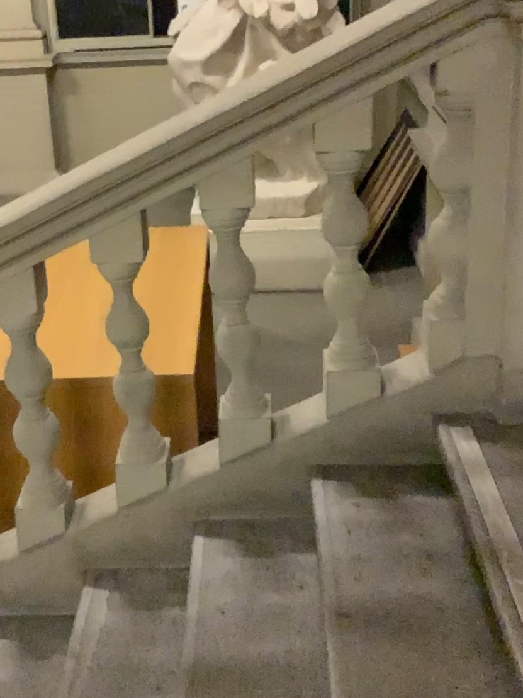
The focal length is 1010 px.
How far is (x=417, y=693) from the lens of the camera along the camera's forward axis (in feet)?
6.11

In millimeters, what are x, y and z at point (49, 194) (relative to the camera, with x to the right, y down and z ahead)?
(-509, -372, 2374)

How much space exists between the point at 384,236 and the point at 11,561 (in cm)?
132

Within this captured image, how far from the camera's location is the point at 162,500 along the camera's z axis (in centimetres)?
264

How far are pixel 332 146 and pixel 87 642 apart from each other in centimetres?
131

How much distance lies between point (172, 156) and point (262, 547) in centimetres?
98

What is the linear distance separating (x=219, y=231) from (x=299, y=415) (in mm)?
530

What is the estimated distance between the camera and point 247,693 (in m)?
2.08

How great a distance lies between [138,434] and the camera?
2652 millimetres

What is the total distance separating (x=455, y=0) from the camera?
83.7 inches

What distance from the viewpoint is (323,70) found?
216 centimetres

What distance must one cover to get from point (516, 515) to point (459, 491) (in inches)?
6.6

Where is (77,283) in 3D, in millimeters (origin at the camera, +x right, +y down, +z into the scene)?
(-659, -234, 3577)

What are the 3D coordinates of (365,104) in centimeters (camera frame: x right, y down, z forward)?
(23, -55, 224)

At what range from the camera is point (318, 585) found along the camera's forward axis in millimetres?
2155

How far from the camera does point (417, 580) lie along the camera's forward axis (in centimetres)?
215

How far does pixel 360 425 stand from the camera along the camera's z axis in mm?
2542
